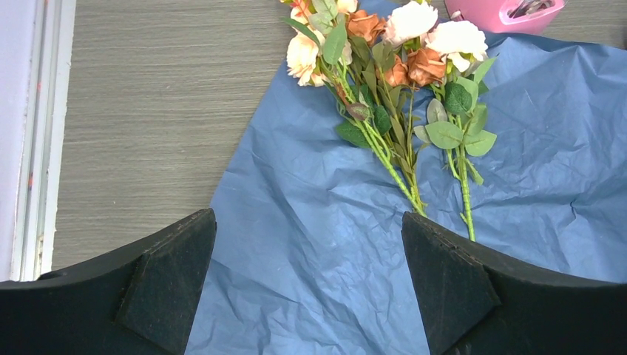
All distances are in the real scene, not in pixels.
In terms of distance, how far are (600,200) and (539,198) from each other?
0.079 m

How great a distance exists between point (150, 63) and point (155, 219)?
0.645 ft

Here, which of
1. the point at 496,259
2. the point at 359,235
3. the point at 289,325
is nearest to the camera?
the point at 496,259

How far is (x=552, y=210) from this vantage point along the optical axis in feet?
1.230

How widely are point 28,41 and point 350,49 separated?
0.402 metres

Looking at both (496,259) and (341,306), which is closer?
(496,259)

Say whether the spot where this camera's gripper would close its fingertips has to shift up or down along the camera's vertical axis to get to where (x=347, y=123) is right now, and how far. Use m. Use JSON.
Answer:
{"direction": "up", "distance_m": 0.083}

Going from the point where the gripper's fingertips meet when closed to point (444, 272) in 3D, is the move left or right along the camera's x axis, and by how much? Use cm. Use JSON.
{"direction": "right", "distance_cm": 4.6}

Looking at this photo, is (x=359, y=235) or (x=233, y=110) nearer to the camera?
(x=359, y=235)

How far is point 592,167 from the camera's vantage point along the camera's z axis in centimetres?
35.1

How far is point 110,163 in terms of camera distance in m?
0.376

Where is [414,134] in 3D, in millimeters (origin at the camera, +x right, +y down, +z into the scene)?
(123, -53, 388)

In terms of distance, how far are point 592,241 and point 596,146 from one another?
0.111m

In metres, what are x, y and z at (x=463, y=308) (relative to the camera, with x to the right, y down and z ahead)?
(0.043, 0.037, 0.090)

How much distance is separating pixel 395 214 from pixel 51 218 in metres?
0.398

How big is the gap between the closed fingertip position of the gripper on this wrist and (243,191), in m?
0.216

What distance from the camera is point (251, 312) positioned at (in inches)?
13.55

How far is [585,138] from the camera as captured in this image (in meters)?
0.347

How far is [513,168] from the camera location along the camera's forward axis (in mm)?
367

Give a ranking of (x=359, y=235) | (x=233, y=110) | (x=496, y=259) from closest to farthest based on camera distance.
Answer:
1. (x=496, y=259)
2. (x=359, y=235)
3. (x=233, y=110)

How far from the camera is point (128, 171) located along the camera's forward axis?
37.5 centimetres

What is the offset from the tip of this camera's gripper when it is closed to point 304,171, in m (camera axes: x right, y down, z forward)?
(-0.008, -0.026, 0.228)

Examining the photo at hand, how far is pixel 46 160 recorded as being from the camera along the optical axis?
1.226ft

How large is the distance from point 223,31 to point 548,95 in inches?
15.67

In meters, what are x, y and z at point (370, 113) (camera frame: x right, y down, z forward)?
(0.064, -0.072, 0.358)

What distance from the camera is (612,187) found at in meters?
0.365

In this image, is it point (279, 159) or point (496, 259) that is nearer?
point (496, 259)
